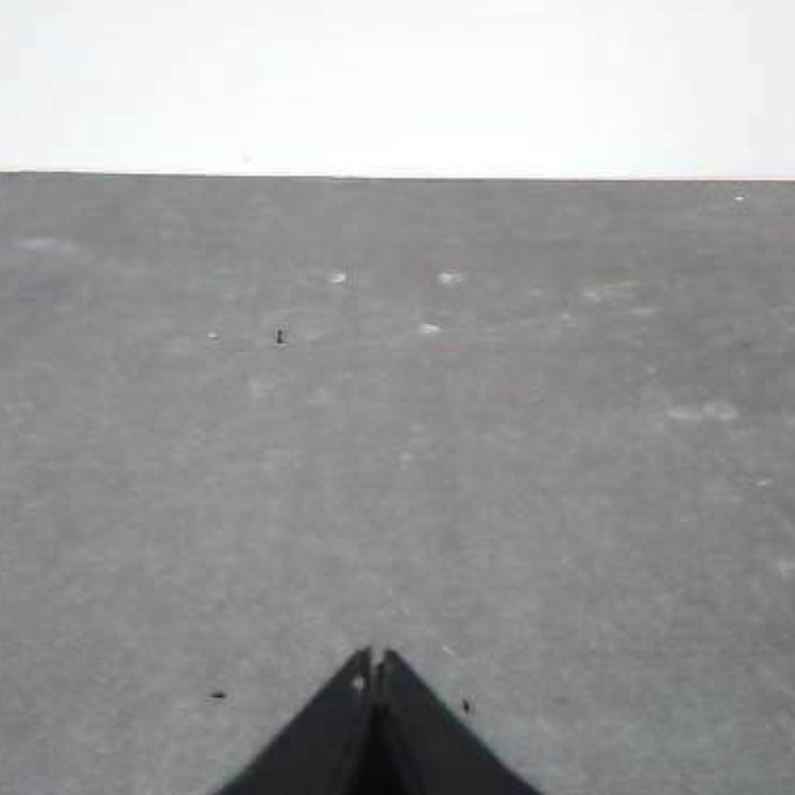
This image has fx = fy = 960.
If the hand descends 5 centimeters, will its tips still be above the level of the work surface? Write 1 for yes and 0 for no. 1.
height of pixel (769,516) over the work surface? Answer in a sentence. It's 0.0 centimeters up.
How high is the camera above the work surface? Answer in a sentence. The camera is at 20.7 centimeters.
